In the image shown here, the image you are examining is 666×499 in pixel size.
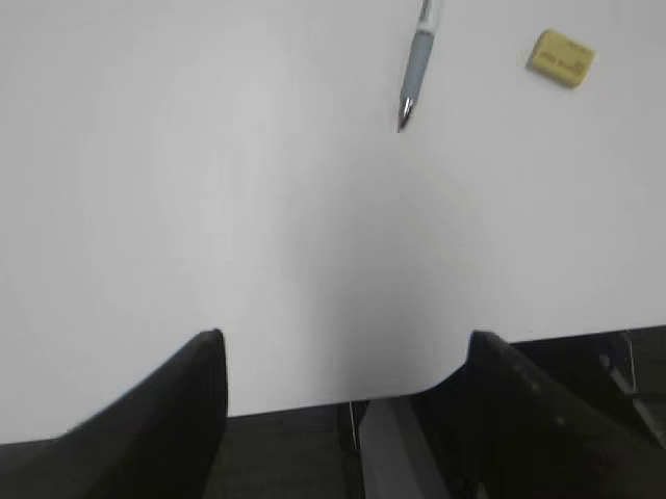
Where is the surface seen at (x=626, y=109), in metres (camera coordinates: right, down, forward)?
(0.180, -0.074, 0.316)

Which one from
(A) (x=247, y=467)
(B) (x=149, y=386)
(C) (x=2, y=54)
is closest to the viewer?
(B) (x=149, y=386)

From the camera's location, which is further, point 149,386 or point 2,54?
point 2,54

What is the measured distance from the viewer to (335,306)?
0.320 metres

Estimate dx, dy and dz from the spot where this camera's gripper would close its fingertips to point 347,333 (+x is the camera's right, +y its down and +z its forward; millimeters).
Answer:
(6, 29, 201)

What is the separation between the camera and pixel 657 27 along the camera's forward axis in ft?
1.025

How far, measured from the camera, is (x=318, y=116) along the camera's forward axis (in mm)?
311

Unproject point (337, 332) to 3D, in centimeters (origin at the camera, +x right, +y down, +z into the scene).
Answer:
(0.3, 6.4, 32.1)

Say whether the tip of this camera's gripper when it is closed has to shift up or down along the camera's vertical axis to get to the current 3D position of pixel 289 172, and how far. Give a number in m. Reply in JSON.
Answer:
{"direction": "up", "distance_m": 0.072}

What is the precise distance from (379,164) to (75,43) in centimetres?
19.3

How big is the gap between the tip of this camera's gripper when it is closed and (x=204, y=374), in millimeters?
34

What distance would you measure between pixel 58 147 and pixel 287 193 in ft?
0.455

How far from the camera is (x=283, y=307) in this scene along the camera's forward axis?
31.9 centimetres

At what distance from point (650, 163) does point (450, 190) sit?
12.5 cm

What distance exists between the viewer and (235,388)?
32.1cm

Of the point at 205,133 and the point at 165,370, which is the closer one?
the point at 165,370

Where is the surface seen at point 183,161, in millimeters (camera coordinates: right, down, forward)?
(-91, -42, 311)

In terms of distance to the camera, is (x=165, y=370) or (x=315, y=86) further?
(x=315, y=86)

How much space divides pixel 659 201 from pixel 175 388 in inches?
12.97

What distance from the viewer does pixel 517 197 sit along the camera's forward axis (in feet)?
1.046

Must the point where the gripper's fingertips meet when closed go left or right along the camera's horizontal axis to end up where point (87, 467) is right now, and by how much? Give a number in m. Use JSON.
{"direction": "left", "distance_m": 0.035}

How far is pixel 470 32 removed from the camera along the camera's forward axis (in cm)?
31.0

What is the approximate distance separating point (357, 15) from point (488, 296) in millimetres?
190

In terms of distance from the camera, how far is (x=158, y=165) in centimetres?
31.1

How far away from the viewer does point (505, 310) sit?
32.4cm

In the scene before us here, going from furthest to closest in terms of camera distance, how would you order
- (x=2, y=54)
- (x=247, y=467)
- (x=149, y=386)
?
(x=247, y=467), (x=2, y=54), (x=149, y=386)

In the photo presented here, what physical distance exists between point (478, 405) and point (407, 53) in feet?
0.812
